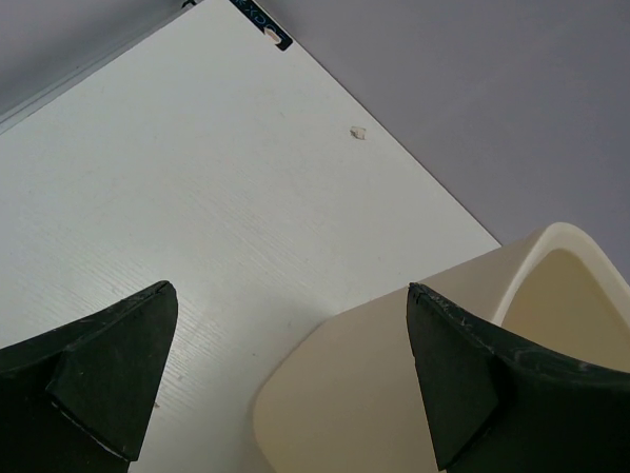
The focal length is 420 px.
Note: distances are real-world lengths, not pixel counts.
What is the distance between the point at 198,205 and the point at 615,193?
0.541m

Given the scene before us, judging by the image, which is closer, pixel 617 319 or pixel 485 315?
pixel 485 315

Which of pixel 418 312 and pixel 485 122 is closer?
pixel 418 312

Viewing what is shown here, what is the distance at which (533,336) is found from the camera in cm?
33.7

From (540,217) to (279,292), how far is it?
0.434 m

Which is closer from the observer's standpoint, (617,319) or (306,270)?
(617,319)

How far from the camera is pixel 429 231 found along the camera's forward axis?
2.018 ft

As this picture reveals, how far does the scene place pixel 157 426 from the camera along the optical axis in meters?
0.342

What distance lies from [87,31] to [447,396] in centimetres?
49.4

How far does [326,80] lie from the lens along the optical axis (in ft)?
1.986

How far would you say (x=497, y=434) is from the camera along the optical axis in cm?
7.8

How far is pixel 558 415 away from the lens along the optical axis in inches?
2.32

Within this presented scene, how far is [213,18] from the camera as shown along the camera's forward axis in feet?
1.742

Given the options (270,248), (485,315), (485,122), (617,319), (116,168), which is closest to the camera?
(485,315)

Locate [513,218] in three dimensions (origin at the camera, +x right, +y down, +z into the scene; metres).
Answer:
(0.313, -0.028, 0.657)

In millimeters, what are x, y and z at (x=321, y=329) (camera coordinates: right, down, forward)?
(7, 96, 426)

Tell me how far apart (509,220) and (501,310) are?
20.05 inches

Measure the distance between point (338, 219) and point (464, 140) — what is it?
22.8cm

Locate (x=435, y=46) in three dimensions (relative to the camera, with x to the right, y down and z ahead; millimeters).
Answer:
(152, -239, 527)

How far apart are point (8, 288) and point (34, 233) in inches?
1.96

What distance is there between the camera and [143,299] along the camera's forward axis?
0.395 ft

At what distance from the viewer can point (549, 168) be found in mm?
574

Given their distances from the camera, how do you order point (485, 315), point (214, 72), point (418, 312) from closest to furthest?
1. point (418, 312)
2. point (485, 315)
3. point (214, 72)
